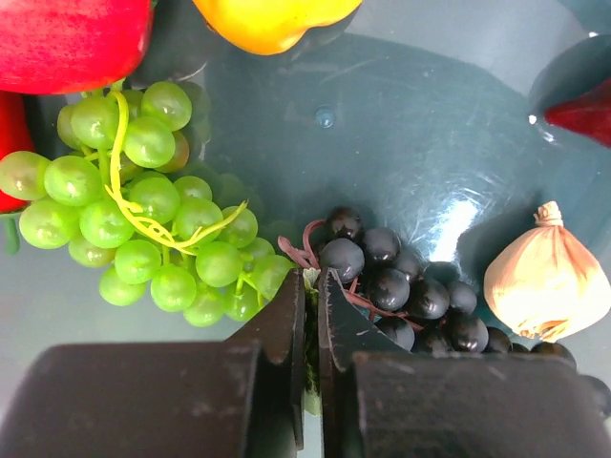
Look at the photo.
Does this frame include the yellow-orange fruit? Write 1 for yes and 0 for no.

1

Point to a glossy red fruit, then give the depth in cm.

(67, 38), 9.7 cm

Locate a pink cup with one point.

Not visible.

Compute the depth of the spot at (237, 315) in camera coordinates.

16.8 cm.

Let me know the depth of the spot at (227, 151).

16.6 cm.

What's the range from the camera to the beige garlic-shaped bulb?

14.9 cm.

